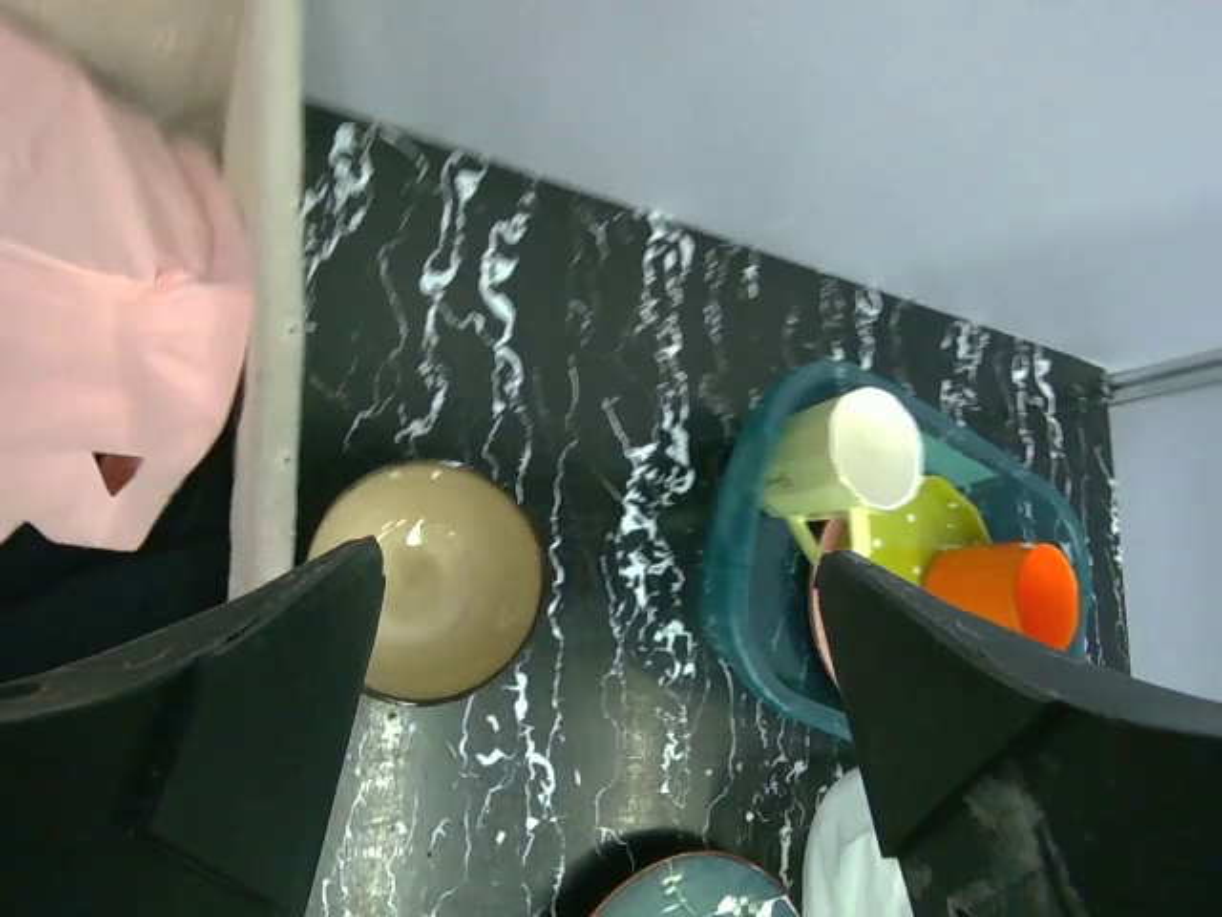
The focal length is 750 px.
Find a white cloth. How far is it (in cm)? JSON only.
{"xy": [850, 879], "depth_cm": 52.0}
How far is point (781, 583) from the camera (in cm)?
57.8
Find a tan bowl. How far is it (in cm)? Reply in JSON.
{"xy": [461, 549], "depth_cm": 42.3}
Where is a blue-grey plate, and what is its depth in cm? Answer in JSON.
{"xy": [690, 883], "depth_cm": 48.5}
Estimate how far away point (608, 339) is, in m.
0.540
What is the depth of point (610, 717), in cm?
49.6
